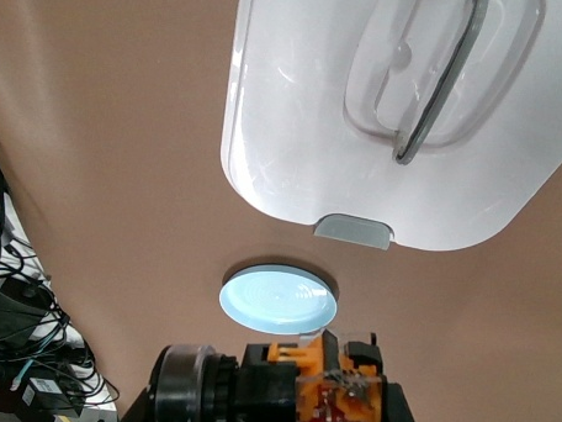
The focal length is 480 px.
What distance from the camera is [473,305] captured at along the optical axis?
2.379 feet

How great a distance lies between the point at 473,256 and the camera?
636 mm

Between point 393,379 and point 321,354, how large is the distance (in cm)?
88.5

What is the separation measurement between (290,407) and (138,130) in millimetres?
466

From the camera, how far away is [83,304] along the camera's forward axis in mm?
844

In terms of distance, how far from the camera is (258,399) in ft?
0.423

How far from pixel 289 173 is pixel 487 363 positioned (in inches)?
27.74

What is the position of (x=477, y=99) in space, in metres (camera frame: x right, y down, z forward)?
(0.124, -0.070, 0.297)

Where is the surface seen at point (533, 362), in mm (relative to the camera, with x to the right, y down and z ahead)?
(463, 278, 842)

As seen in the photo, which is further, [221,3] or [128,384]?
[128,384]

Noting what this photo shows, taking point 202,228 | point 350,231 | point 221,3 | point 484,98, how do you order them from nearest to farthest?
point 484,98 < point 350,231 < point 221,3 < point 202,228

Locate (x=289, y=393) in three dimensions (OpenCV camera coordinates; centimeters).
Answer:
(0.2, 5.0, 12.9)

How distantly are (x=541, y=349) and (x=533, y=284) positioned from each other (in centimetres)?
21.3

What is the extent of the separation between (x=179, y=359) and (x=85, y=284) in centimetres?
71.9

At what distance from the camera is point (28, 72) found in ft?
1.643

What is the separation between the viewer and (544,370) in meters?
0.862

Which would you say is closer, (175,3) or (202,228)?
(175,3)

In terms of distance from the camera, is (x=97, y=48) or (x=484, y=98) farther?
(x=97, y=48)

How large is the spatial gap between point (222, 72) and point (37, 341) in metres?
0.774

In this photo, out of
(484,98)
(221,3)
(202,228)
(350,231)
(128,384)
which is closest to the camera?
(484,98)

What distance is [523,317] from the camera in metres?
0.738

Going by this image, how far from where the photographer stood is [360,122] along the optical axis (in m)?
0.319

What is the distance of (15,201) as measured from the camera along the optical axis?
25.90 inches
